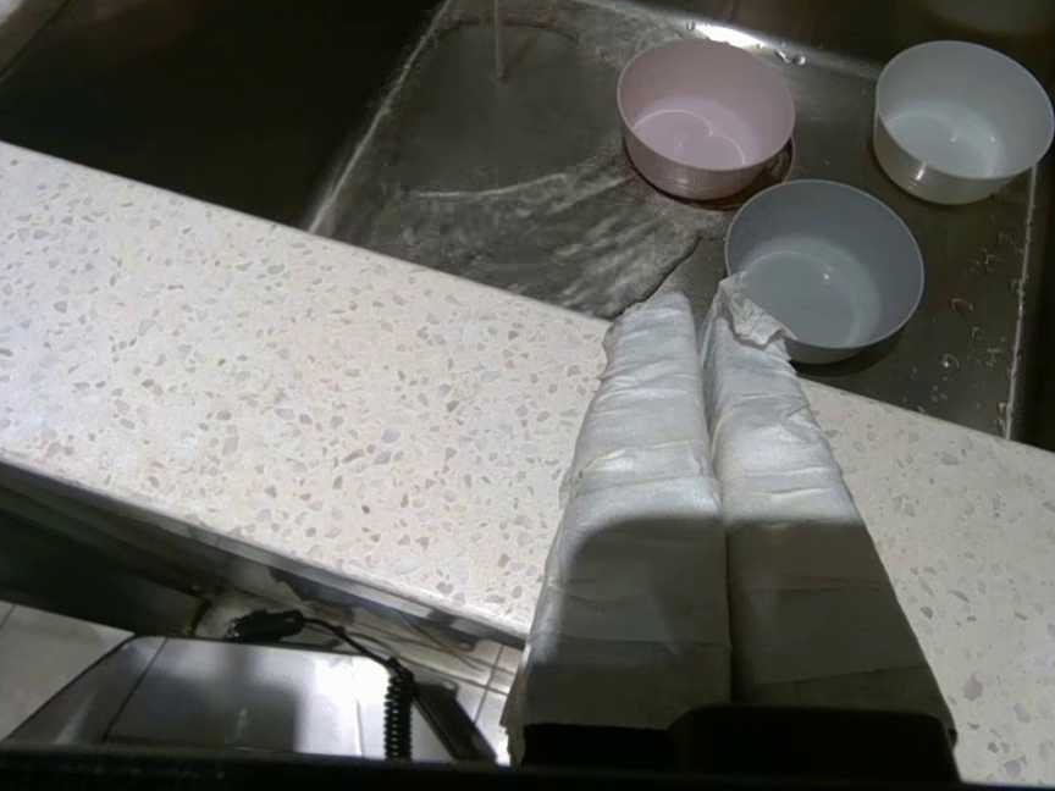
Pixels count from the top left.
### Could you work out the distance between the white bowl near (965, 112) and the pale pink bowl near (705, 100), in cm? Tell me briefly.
Estimated: 18.3 centimetres.

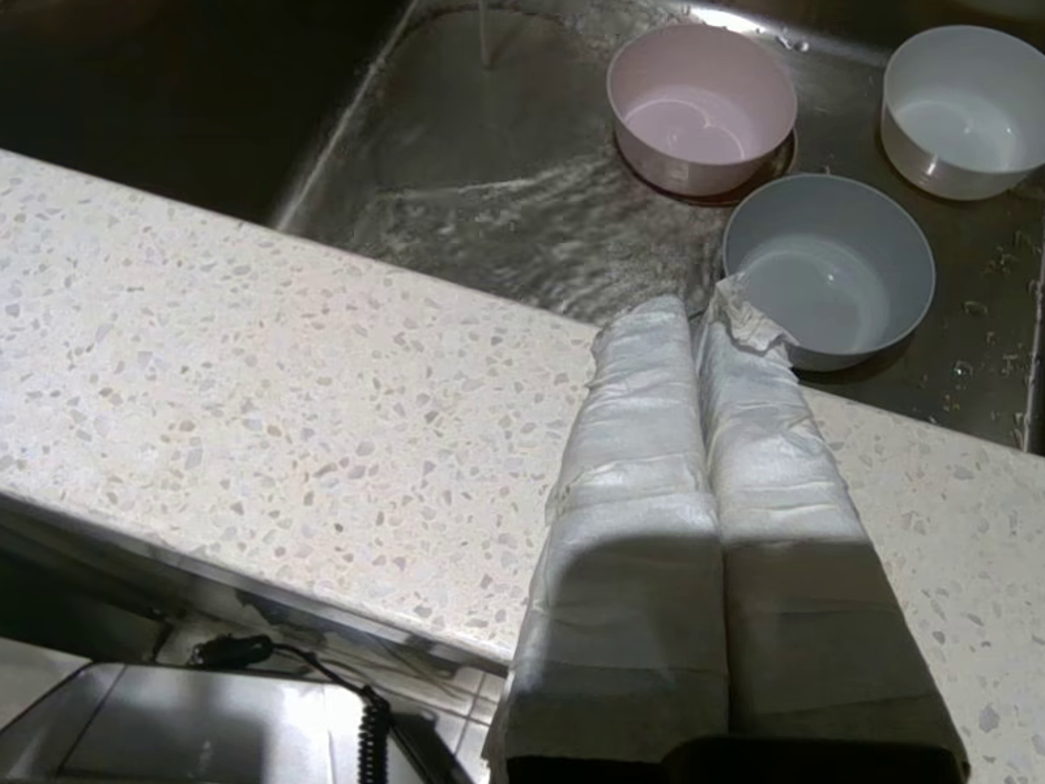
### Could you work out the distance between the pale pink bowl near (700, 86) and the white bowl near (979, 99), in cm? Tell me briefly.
Estimated: 18.3 centimetres.

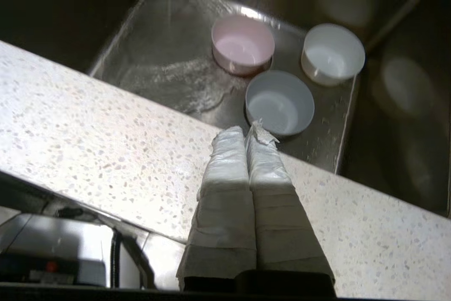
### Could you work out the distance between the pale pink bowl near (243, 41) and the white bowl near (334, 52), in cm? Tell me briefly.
Estimated: 18.0 centimetres.

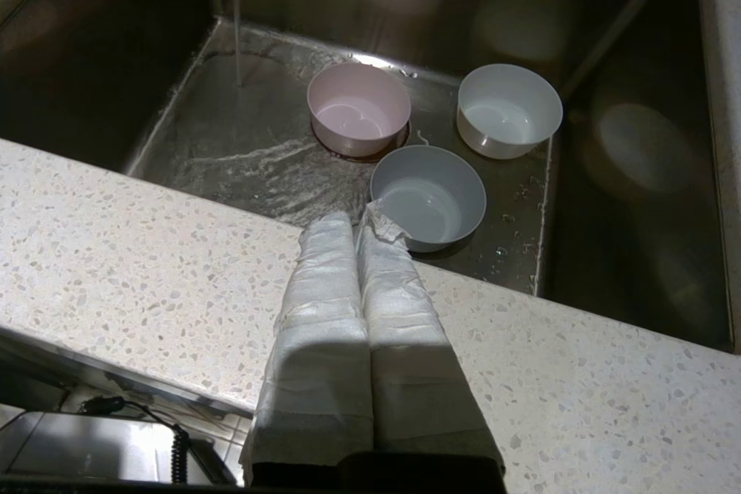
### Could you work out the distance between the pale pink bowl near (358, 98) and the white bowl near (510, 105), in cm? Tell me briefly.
Estimated: 18.3 centimetres.

